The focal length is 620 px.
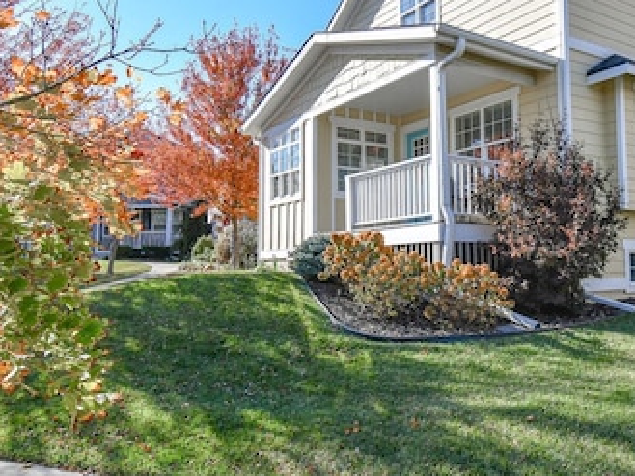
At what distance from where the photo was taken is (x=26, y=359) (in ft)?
8.79

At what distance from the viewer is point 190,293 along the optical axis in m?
8.33

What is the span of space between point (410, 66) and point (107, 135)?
678cm

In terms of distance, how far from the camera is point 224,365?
19.9ft

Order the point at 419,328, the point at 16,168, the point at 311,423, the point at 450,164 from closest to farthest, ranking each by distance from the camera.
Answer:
the point at 16,168
the point at 311,423
the point at 419,328
the point at 450,164

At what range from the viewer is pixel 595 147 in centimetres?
923

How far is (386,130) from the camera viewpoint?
40.2 feet

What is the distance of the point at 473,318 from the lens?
23.1 ft

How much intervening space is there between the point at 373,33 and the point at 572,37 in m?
3.15

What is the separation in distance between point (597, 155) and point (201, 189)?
36.7 ft

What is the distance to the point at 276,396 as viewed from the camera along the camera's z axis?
17.1ft

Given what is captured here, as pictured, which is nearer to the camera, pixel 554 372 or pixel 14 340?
pixel 14 340

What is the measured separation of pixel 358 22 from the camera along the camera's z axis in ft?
48.0

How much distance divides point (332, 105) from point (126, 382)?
256 inches

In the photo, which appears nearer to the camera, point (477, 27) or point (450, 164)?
point (450, 164)

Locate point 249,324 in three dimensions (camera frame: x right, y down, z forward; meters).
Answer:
(-0.70, 0.94, 7.10)

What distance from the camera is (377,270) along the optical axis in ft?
24.3

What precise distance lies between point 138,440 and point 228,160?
44.4 feet

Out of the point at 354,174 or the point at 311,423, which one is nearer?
the point at 311,423

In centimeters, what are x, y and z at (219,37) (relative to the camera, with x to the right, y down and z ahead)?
(-271, -573, 1822)

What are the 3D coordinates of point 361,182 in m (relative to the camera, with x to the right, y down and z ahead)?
(0.75, -0.93, 10.23)

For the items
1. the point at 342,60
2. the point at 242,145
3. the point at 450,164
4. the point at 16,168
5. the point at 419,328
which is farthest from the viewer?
the point at 242,145
